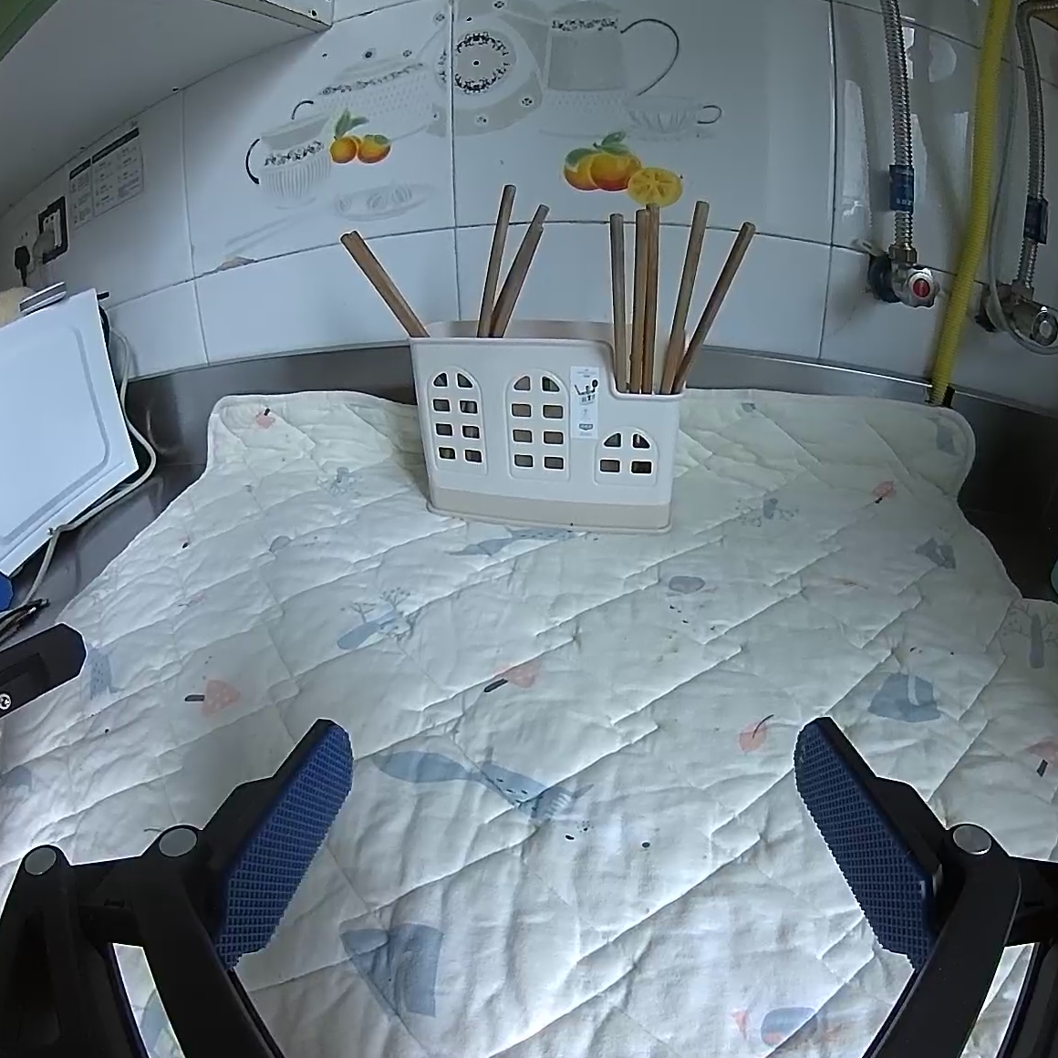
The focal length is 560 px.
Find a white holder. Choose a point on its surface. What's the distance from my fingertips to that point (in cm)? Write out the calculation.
Where the fingertips would meet: pixel (573, 723), depth ≈ 12.9 cm
White holder: pixel (527, 427), depth ≈ 38.0 cm
Forward = object depth - fingertip depth = 38.0 - 12.9 = 25.1 cm
Right of the fingertips ≈ -3.0 cm
Down from the fingertips ≈ -13.5 cm
Straight-line distance = sqrt(forward^2 + right^2 + down^2) = sqrt(25.1^2 + (-3.0)^2 + (-13.5)^2) = 28.7 cm
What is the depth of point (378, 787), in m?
0.233
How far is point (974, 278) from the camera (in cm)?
34.8
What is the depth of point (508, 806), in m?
0.228
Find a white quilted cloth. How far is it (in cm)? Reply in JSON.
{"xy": [573, 905], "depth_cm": 18.9}
